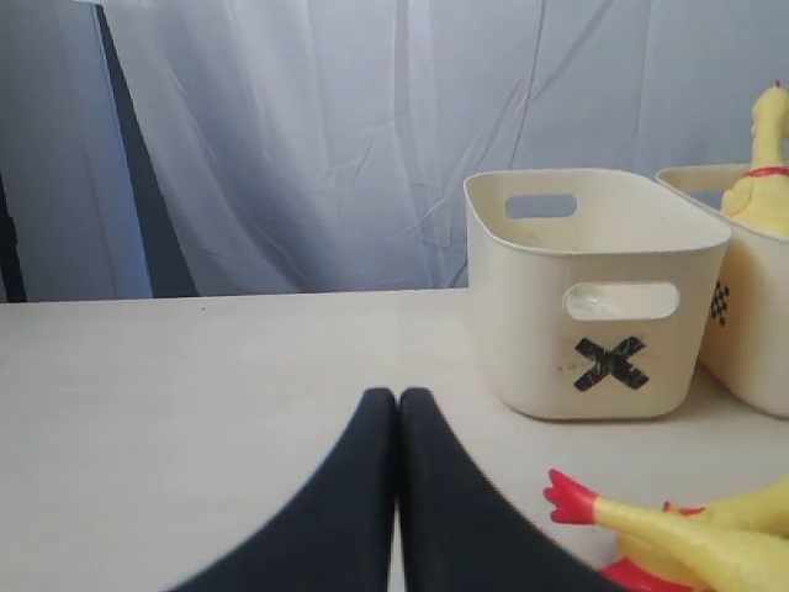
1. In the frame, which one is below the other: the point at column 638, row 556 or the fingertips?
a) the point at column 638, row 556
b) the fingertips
a
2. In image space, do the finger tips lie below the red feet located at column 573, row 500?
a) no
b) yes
a
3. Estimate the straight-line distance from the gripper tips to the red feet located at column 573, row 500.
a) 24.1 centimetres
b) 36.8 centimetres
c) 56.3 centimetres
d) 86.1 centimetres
a
